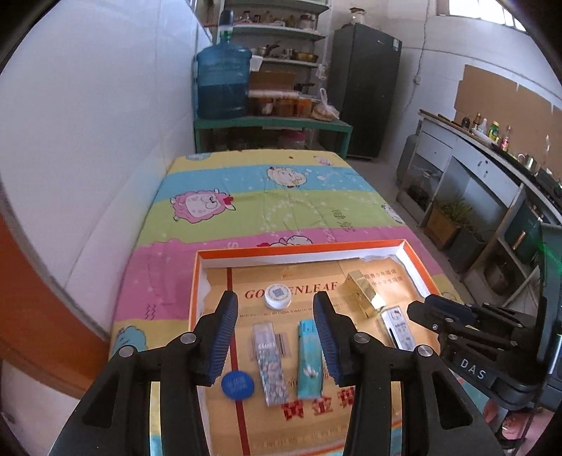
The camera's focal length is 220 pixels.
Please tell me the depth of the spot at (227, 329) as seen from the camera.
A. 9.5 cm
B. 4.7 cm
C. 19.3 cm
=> A
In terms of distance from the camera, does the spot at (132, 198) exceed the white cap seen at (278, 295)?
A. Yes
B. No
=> A
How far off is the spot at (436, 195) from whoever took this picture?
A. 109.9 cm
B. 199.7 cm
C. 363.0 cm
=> A
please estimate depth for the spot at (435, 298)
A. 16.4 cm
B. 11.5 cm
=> A
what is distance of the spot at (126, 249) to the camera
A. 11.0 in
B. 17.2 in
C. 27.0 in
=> A
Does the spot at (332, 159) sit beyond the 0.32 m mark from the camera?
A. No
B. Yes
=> B
